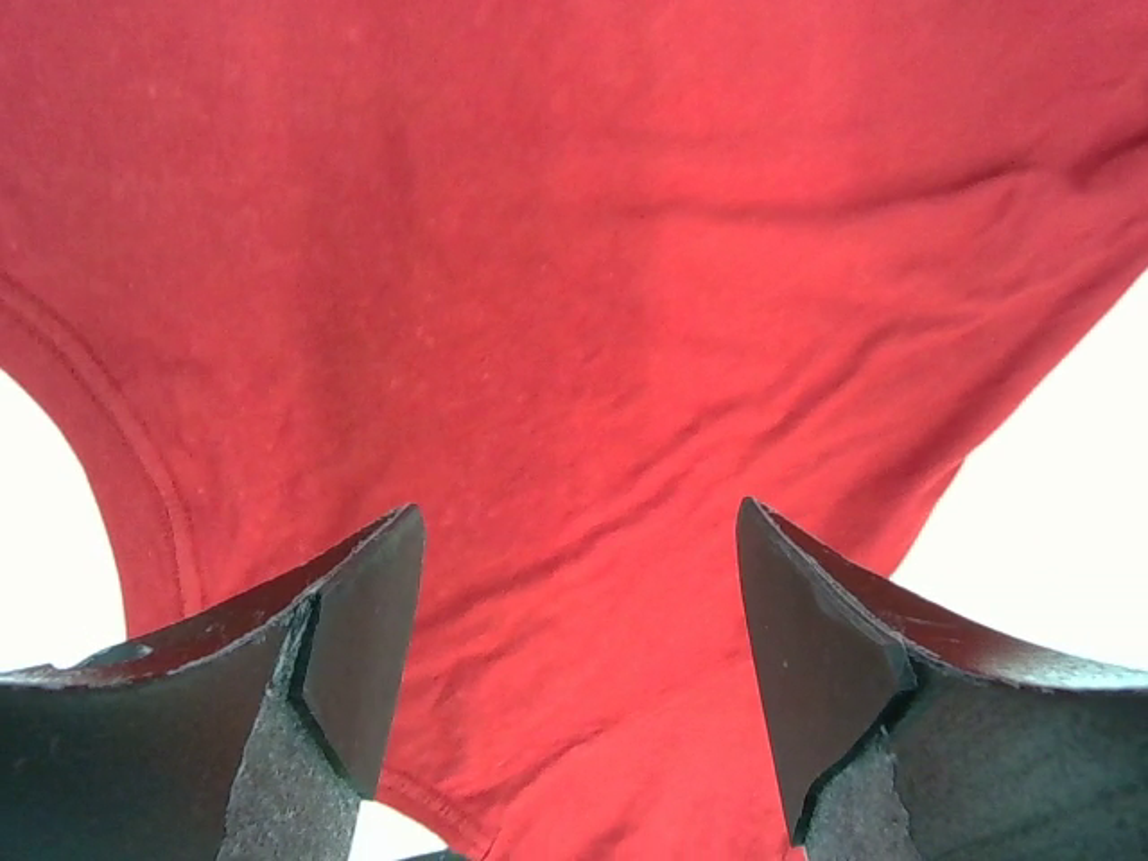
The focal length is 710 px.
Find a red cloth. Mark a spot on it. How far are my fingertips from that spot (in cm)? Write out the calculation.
Where the fingertips would meet: at (576, 521), depth ≈ 14.9 cm
Red cloth: at (564, 277), depth ≈ 28.3 cm
Ahead = object depth − fingertip depth = 28.3 − 14.9 = 13.4 cm
Right of the fingertips ≈ -0.6 cm
Down from the fingertips ≈ -8.1 cm
Distance = √(ahead² + right² + down²) = √(13.4² + (-0.6)² + (-8.1)²) = 15.7 cm
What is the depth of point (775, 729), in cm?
11.8
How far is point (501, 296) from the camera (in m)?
0.275
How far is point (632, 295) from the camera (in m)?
0.295
